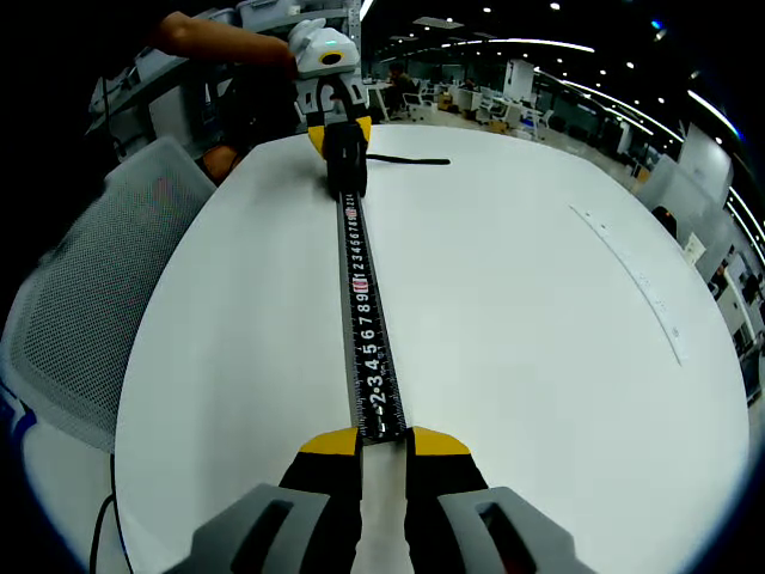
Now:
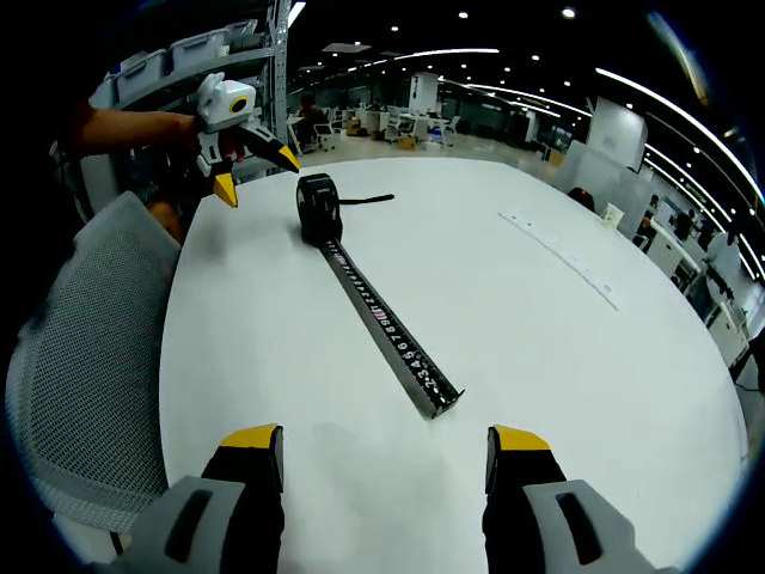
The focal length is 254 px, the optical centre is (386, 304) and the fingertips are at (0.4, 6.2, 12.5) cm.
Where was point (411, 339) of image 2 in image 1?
[383, 328]
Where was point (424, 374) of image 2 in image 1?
[376, 383]
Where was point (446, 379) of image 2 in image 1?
[400, 400]
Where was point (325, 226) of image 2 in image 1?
[346, 178]
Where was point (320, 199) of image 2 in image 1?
[341, 144]
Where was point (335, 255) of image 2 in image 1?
[347, 208]
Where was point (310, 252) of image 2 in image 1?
[326, 204]
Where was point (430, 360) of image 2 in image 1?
[392, 366]
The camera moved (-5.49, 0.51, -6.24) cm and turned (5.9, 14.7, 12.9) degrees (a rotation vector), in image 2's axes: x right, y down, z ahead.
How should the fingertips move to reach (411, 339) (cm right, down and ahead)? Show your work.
Match in image 1: (383, 328)
Lens distortion: small
With the camera's turn undone = (383, 328) rotated by (-5.9, -14.7, -12.9) degrees = (325, 364)
Disparity in x = 325 - 411 = -86 px
Pixels from centre = 325 - 386 = -61 px
Depth = (focal length * move right - pixels from centre * move ahead) / disparity = (254 * (-5.49) - (-61) * (-6.24)) / (-86) = (-1394.46 - 380.64) / (-86) = -1775.1 / (-86) = 20.6 cm
Right of the camera = (x - centre x) * depth / focal length = (411 - 386) * 20.6 / 254 = 2.0 cm
Down from the camera = (y - centre y) * depth / focal length = (339 - 304) * 20.6 / 254 = 2.8 cm
From the fingertips = (right, down, depth) - fingertips = (2.0, 2.8, 20.6) - (0.4, 6.2, 12.5) = (1.6, -3.4, 8.1) cm
Between the fingers? no
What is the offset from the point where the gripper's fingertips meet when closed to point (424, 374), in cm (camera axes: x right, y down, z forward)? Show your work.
Match in image 1: (376, 383)
Lens distortion: small
With the camera's turn undone = (376, 383) rotated by (-5.9, -14.7, -12.9) degrees = (330, 424)
Disparity in x = 330 - 424 = -94 px
Pixels from centre = 330 - 386 = -56 px
Depth = (focal length * move right - pixels from centre * move ahead) / disparity = (254 * (-5.49) - (-56) * (-6.24)) / (-94) = (-1394.46 - 349.44) / (-94) = -1743.9 / (-94) = 18.6 cm
Right of the camera ≈ 2.9 cm
Down from the camera ≈ 5.4 cm
From the fingertips = (right, down, depth) - fingertips = (2.9, 5.4, 18.6) - (0.4, 6.2, 12.5) = (2.5, -0.8, 6.1) cm
Between the fingers? no
